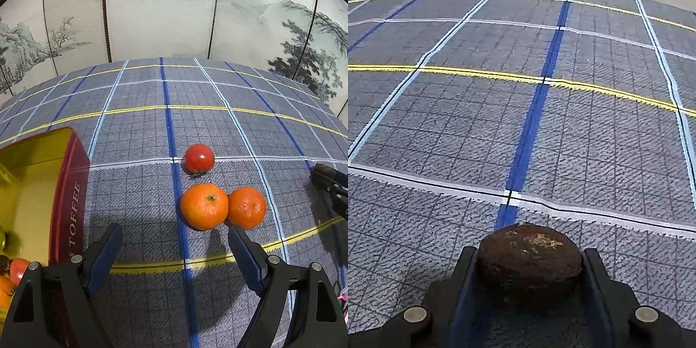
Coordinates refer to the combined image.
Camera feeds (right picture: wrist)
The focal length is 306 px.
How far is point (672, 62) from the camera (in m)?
0.257
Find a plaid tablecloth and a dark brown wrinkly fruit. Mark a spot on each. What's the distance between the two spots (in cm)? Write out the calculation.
Plaid tablecloth: pixel (581, 140), depth ≈ 17.9 cm
Dark brown wrinkly fruit: pixel (529, 261), depth ≈ 10.1 cm
Offset across the image ≈ 5.9 cm
Depth offset = 17.9 - 10.1 = 7.8 cm
Total distance = √(offset across the image² + depth offset²) = √(5.9² + 7.8²) = 9.8 cm
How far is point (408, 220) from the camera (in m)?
0.138
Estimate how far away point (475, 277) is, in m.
0.100
